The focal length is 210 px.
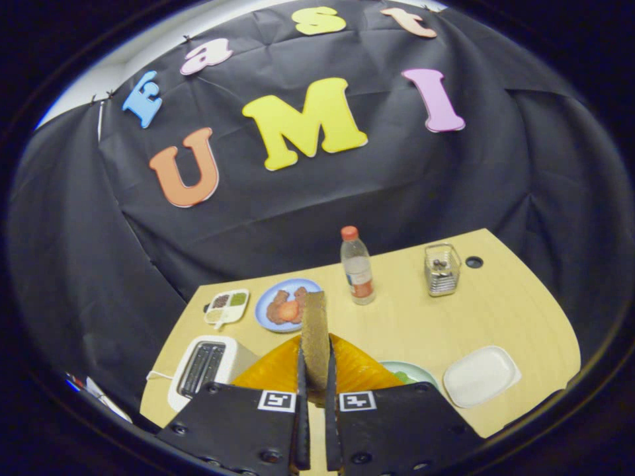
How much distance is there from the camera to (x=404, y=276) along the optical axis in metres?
0.559

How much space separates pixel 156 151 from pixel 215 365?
898 mm

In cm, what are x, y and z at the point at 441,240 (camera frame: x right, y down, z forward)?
(43.3, 1.0, 65.6)

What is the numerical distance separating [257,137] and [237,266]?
60.2 centimetres

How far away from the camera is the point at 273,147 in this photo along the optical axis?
64.2cm

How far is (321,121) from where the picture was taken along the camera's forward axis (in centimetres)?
58.4

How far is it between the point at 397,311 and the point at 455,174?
593mm

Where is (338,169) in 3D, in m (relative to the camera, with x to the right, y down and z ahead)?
(0.070, -0.260, 0.669)

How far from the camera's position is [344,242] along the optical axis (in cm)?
44.0

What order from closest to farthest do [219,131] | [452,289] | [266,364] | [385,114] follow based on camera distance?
[266,364]
[452,289]
[385,114]
[219,131]

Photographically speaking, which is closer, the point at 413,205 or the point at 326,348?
the point at 326,348

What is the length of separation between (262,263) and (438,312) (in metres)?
0.682

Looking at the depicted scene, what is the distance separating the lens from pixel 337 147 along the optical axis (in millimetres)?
629

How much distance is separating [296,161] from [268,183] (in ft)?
0.429

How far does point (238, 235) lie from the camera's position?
2.628ft

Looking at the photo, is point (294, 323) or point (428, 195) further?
point (428, 195)

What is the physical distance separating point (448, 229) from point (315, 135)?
65.0 centimetres

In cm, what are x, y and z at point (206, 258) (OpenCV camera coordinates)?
(-48.9, 10.3, 84.7)

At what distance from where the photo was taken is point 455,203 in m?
0.691

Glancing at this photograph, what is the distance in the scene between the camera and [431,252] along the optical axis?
23.04 inches

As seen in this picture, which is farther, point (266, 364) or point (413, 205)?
point (413, 205)

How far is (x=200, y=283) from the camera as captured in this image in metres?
0.911

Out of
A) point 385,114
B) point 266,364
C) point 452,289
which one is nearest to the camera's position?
point 266,364
